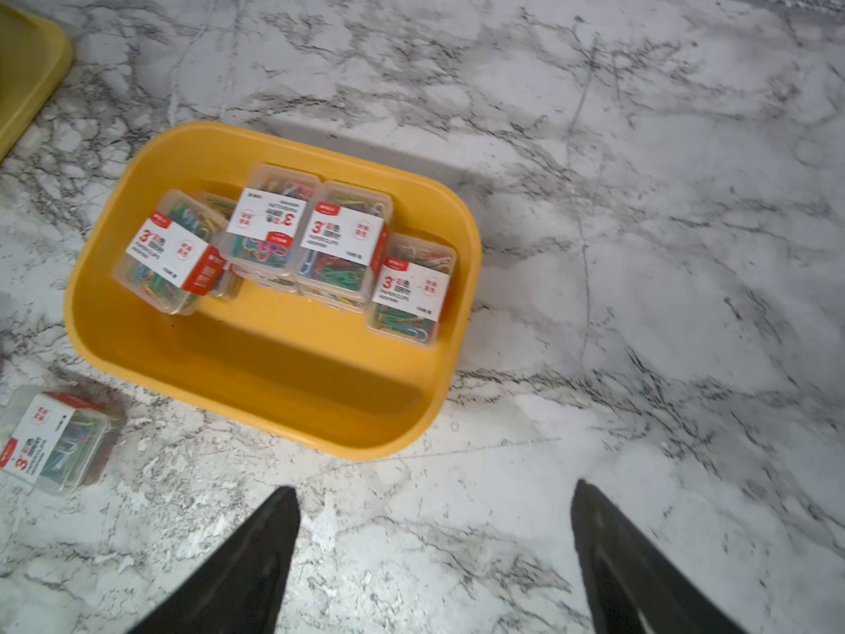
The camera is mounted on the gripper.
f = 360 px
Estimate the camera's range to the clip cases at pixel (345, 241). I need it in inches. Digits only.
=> 9.2
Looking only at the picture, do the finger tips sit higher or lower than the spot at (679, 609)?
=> higher
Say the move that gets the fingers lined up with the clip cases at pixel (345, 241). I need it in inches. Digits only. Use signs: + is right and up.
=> (-2.4, +0.8)
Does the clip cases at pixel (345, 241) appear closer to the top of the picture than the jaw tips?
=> yes
